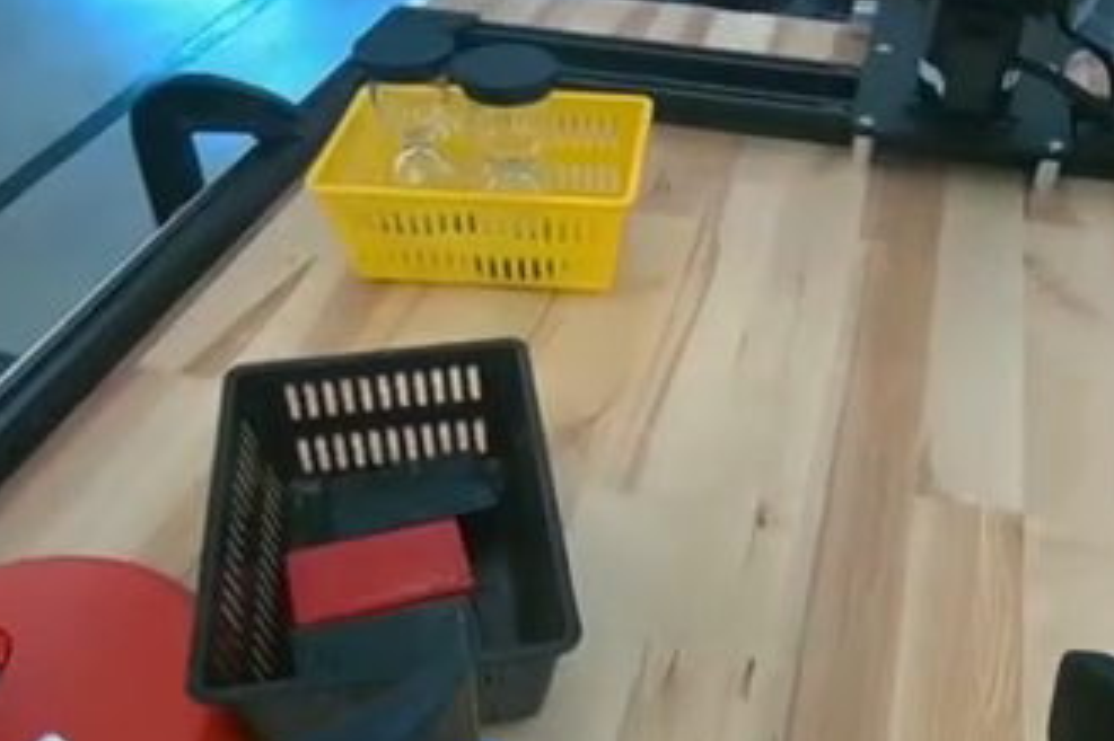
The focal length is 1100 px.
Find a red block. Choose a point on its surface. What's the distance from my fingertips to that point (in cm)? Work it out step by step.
Where the fingertips would meet: at (779, 702), depth ≈ 11.0 cm
Red block: at (374, 573), depth ≈ 38.7 cm
Ahead = object depth − fingertip depth = 38.7 − 11.0 = 27.7 cm
Right of the fingertips ≈ -11.7 cm
Down from the fingertips ≈ 0.3 cm
Distance = √(ahead² + right² + down²) = √(27.7² + (-11.7)² + 0.3²) = 30.1 cm
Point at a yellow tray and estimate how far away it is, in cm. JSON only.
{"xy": [441, 235], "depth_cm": 52.3}
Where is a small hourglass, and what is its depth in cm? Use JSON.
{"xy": [404, 55], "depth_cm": 50.8}
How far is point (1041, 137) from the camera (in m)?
0.622
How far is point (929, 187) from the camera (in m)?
0.628
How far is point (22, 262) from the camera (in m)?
2.077
